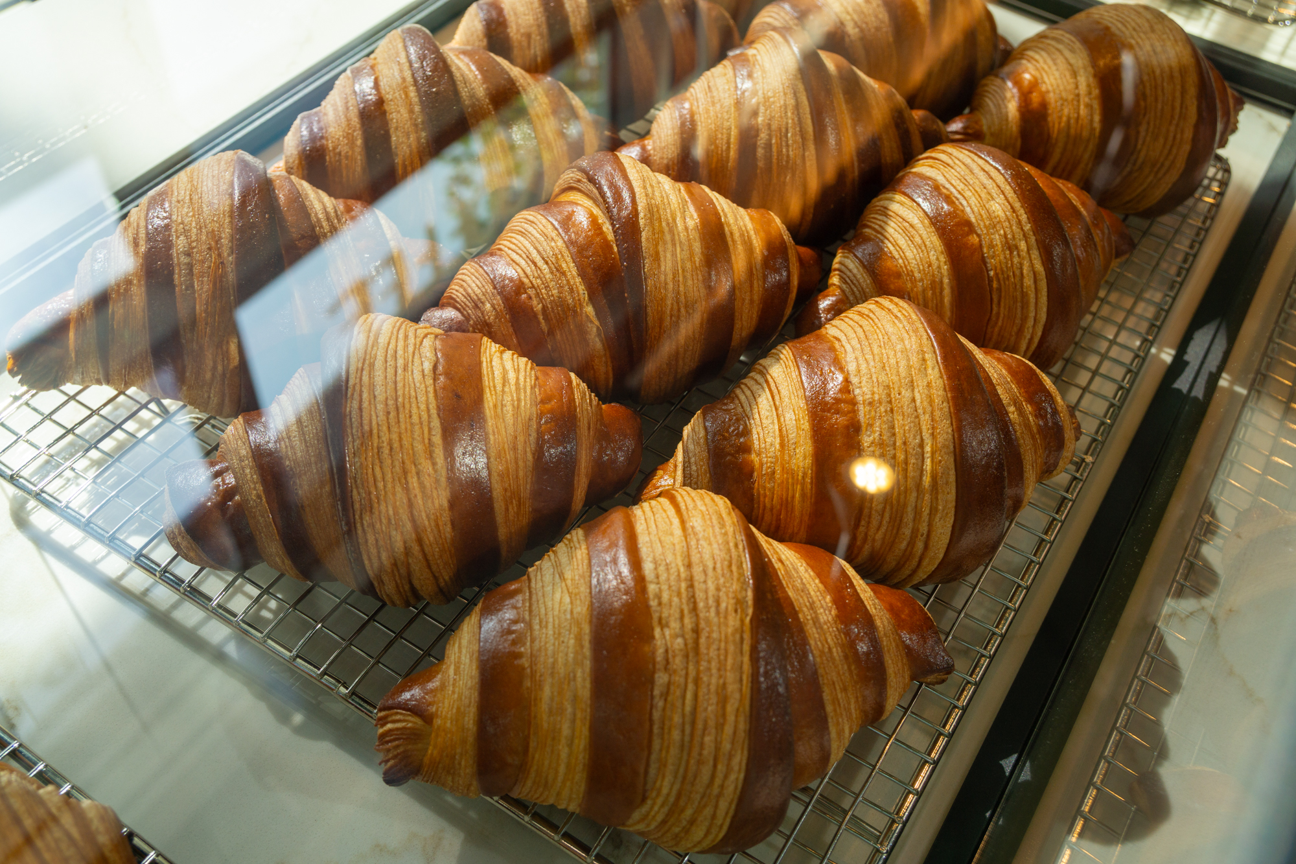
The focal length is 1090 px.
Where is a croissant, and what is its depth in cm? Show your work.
Position in the image: (661, 676)
Edges: (377, 723), (937, 633)
Apparent size = sqrt((937 - 377)^2 + (723 - 633)^2) = 567 px
Real size ≈ 15.5 cm
Depth = focal length * real size / apparent size = 1090 * 15.5 / 567 = 29.8 cm
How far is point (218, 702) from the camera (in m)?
0.35
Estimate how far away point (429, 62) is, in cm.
42.0
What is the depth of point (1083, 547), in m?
0.39
